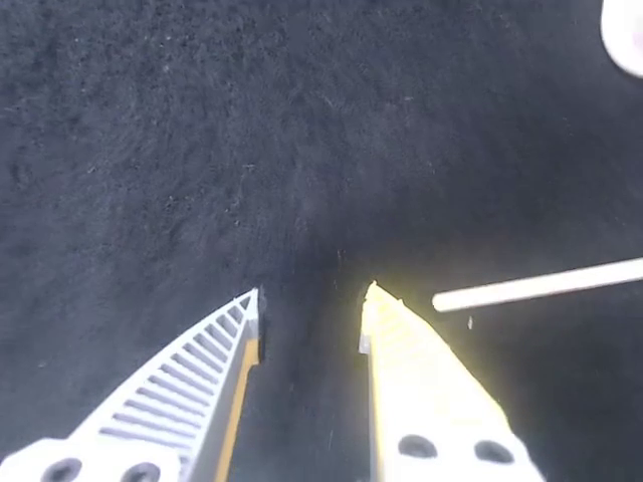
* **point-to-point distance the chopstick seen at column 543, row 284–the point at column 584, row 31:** 9.2 centimeters
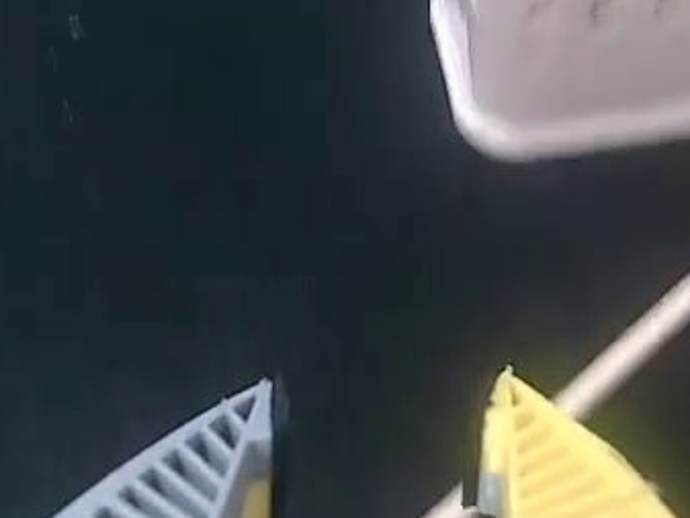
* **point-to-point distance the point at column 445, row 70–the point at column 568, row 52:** 4.4 centimeters
